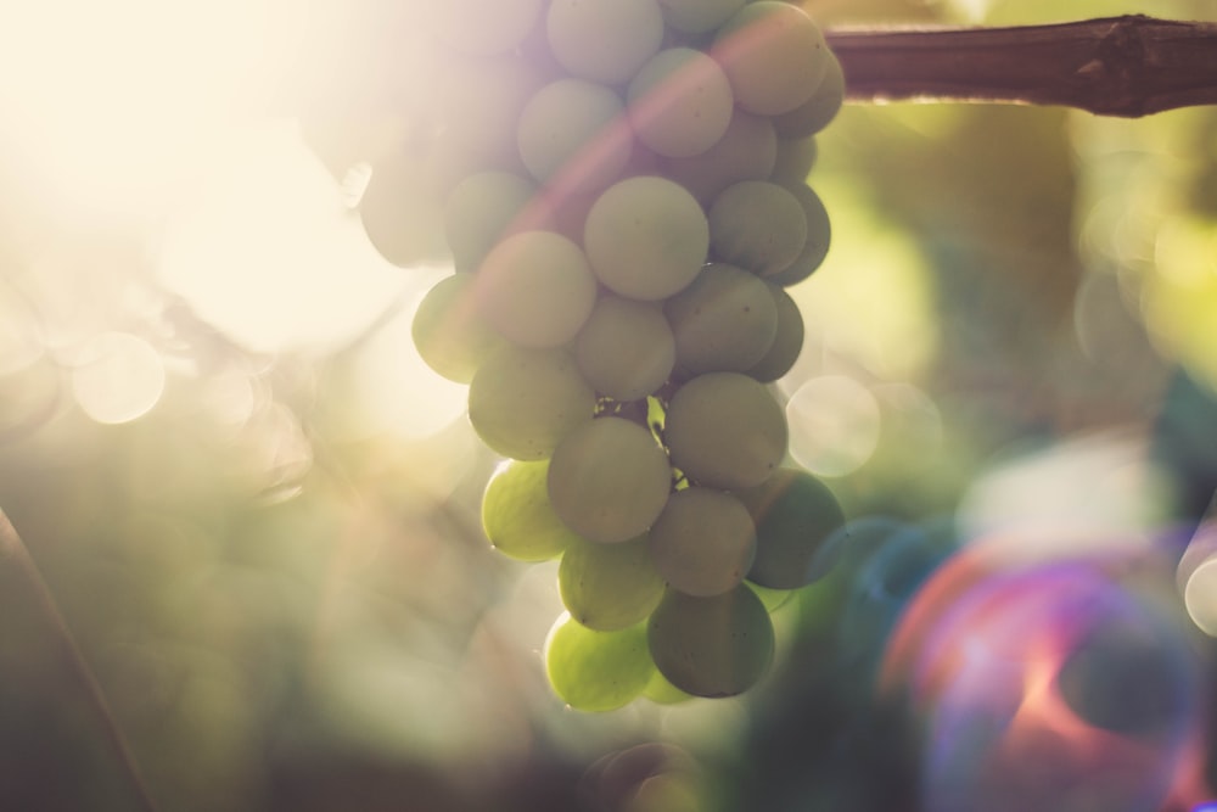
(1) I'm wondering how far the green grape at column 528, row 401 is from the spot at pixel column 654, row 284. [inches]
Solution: 0.9 in
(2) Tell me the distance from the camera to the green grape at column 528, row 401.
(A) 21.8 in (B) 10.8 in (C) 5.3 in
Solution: C
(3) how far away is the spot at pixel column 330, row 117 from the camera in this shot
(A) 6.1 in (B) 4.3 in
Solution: A
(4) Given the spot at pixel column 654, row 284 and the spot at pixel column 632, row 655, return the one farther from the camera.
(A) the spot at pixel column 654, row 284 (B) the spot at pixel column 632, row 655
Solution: B
